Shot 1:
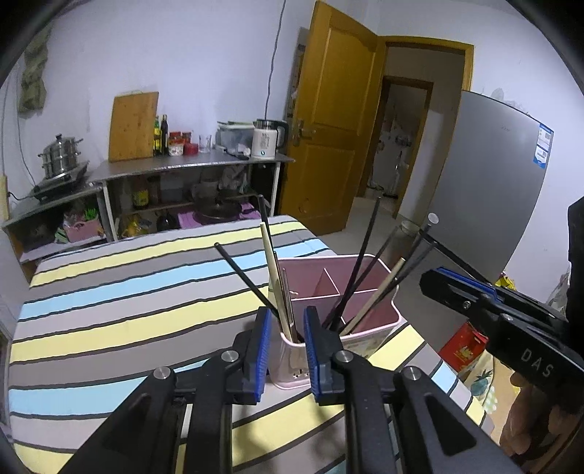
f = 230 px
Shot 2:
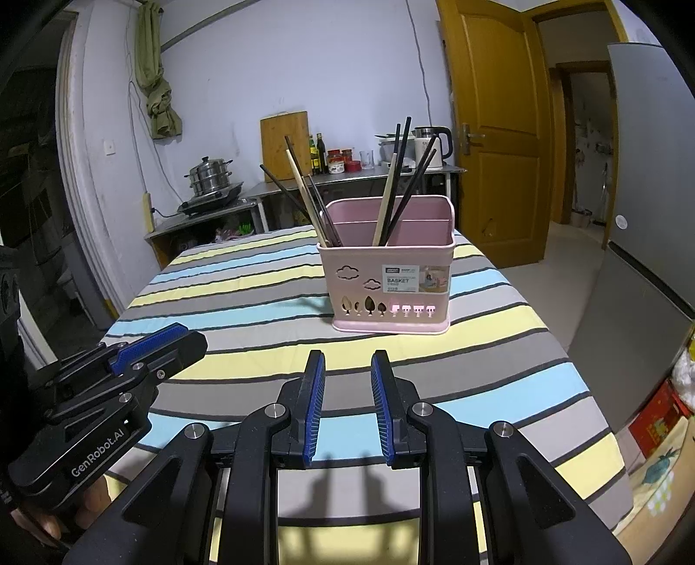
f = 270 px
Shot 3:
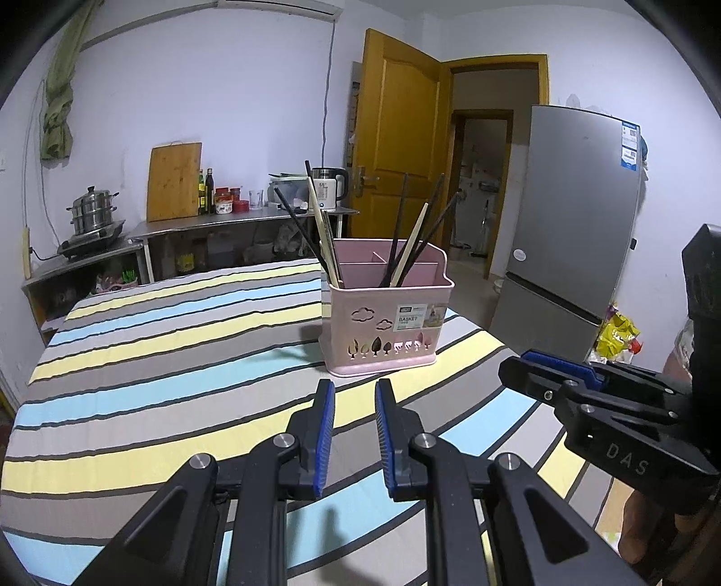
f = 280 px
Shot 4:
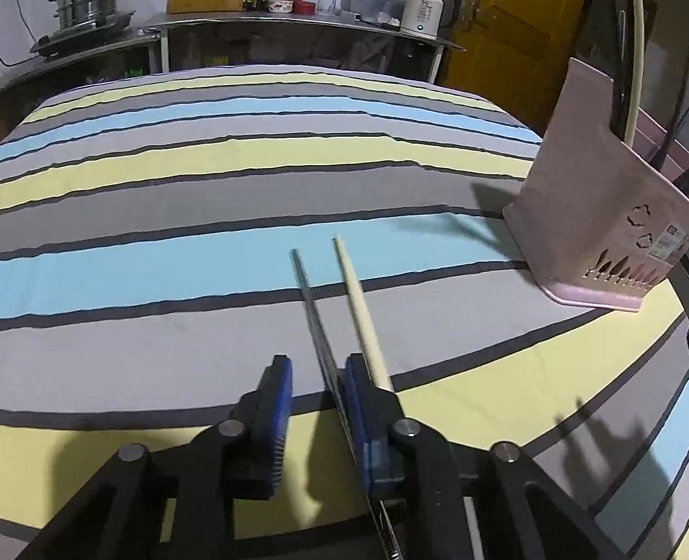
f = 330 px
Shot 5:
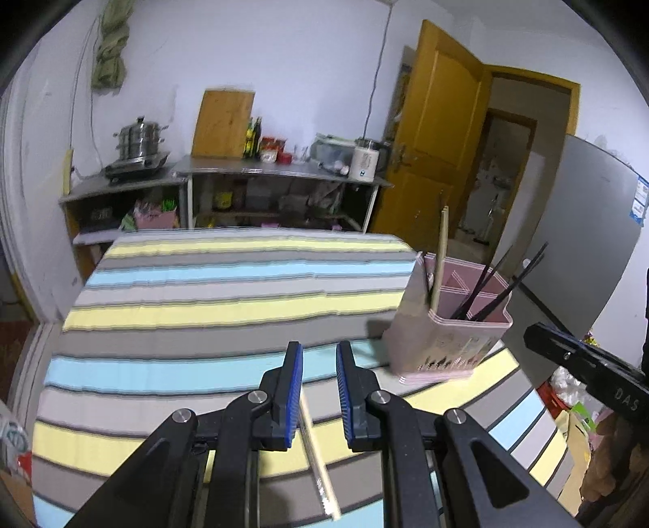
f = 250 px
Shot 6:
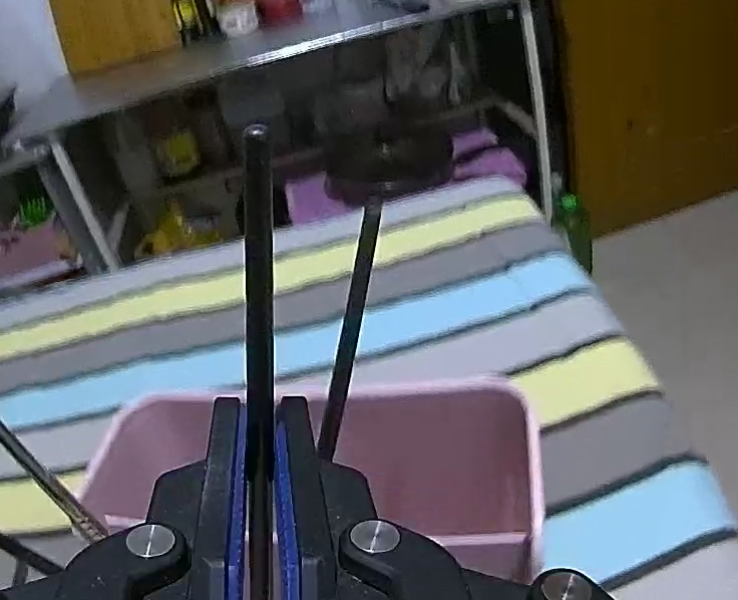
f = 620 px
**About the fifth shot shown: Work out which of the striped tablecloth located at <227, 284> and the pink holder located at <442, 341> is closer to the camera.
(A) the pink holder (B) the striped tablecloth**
(A)

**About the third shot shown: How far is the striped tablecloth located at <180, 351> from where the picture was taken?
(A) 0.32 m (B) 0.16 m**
(A)

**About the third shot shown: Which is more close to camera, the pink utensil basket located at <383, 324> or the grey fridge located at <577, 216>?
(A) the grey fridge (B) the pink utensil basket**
(B)

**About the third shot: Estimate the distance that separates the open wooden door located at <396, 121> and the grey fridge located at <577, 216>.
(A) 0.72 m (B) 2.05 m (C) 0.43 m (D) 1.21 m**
(D)

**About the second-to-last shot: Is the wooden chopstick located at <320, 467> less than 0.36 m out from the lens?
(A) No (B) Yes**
(B)

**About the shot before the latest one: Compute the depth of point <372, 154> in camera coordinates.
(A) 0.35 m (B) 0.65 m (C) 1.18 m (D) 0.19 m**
(C)

